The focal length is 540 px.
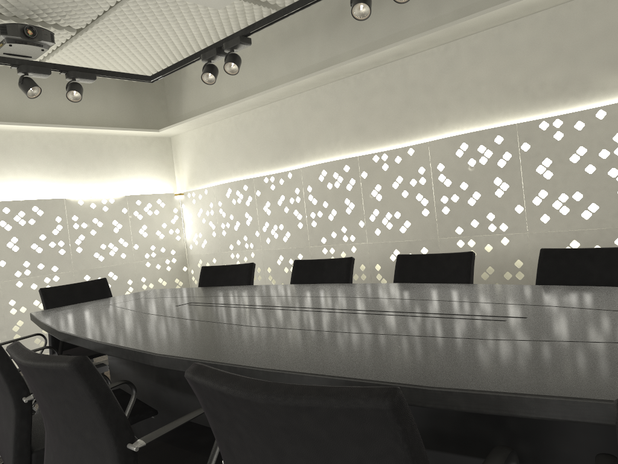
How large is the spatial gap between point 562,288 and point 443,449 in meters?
0.81

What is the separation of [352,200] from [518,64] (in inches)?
57.7

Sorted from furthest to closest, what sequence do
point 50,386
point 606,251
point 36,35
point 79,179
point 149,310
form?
point 79,179 → point 36,35 → point 149,310 → point 606,251 → point 50,386

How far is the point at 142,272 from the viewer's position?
5256 mm

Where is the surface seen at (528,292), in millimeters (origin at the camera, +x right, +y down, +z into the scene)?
(738, 204, 1801)

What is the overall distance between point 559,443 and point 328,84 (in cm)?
347

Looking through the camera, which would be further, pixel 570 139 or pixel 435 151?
pixel 435 151

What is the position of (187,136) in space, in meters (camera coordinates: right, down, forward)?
(-1.26, -0.98, 5.54)

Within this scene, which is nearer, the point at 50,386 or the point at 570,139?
the point at 50,386

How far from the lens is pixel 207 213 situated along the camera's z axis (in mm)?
5428

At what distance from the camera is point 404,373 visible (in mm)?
1074

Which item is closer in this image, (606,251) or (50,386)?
(50,386)

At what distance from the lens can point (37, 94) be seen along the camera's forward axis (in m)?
3.20

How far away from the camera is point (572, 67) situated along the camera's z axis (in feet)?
9.82

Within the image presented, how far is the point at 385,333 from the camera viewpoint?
1436 mm

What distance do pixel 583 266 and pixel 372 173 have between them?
2014 millimetres

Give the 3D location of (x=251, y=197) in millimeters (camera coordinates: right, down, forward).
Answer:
(-515, -313, 4834)

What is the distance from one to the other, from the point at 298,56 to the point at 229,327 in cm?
314

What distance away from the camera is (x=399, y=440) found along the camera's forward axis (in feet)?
2.28

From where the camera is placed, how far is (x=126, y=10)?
3564mm

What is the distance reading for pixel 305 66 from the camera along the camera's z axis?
4347mm

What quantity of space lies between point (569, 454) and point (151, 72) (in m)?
4.76

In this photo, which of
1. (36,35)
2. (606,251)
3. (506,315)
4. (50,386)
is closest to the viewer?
(50,386)
